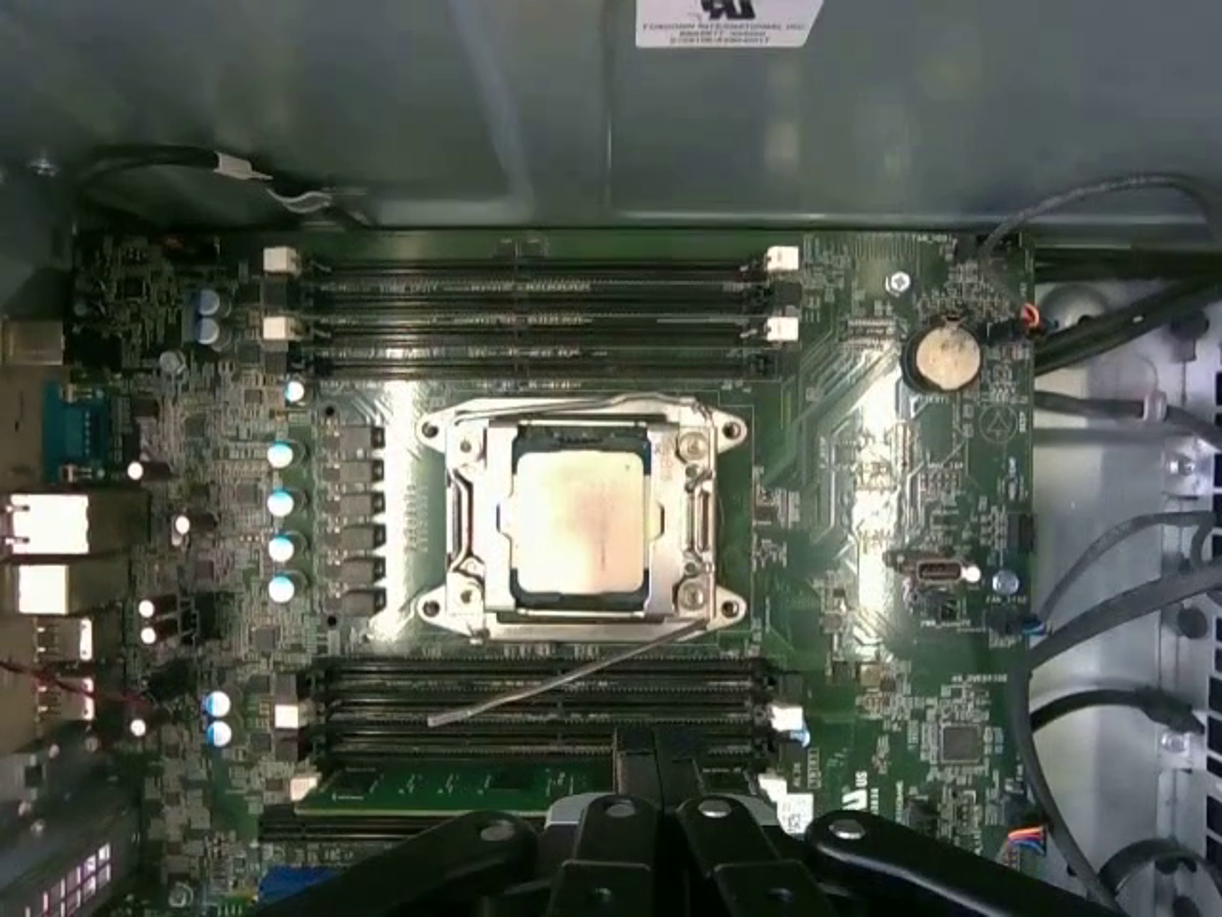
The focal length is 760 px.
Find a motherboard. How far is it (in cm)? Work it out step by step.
Location: (447, 469)
Opposite edges: (130, 575), (1030, 558)
Apparent size = √((1030 - 130)² + (575 - 558)²) = 900 px
True size ≈ 28.8 cm
Depth = focal length · true size / apparent size = 760 · 28.8 / 900 = 24.3 cm
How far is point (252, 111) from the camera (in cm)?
16.7
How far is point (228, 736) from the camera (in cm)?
23.5
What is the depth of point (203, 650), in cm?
24.1
